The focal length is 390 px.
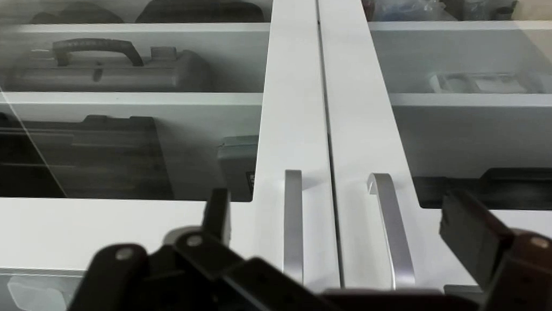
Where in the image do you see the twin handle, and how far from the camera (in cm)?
[293, 226], 26.4 cm

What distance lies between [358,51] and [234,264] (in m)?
0.438

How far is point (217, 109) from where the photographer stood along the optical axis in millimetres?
512

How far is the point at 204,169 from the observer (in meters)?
0.575

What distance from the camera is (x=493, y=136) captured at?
0.525 m

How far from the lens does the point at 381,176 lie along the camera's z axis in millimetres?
304

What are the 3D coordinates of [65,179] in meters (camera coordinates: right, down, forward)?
(-0.296, 0.034, 0.544)

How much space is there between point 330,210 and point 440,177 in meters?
0.328

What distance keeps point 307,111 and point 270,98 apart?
0.143 ft

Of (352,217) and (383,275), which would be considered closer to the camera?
(383,275)

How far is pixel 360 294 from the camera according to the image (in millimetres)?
97

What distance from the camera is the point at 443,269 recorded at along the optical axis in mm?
270

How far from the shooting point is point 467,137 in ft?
1.725

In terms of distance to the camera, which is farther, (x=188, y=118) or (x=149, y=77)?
(x=149, y=77)

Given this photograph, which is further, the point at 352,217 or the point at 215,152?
the point at 215,152

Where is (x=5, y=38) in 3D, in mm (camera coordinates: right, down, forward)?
(-462, -199, 662)

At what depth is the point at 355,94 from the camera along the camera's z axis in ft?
1.392

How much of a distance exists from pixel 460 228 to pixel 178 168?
1.563 ft
